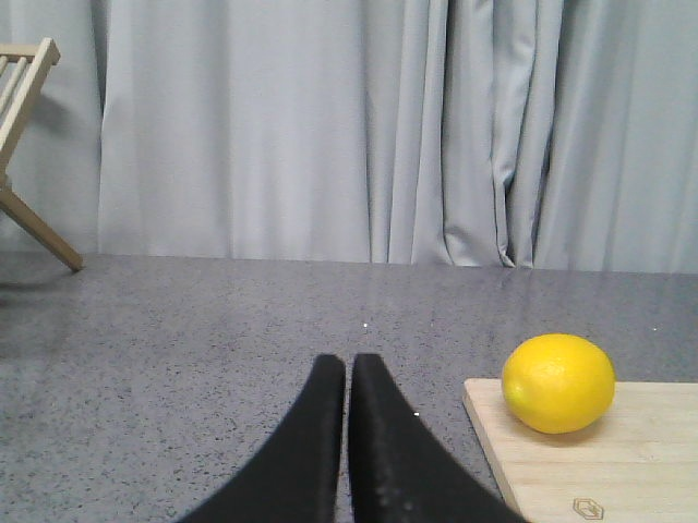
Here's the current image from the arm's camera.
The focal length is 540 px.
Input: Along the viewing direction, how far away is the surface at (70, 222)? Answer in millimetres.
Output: roughly 742 mm
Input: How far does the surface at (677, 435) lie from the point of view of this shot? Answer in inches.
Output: roughly 15.3 in
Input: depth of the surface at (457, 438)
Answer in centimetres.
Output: roughly 40.0 cm
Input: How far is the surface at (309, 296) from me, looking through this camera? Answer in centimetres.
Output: roughly 64.3 cm
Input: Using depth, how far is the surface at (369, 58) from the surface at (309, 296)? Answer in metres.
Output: roughly 0.323 m
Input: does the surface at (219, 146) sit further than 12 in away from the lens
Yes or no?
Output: yes
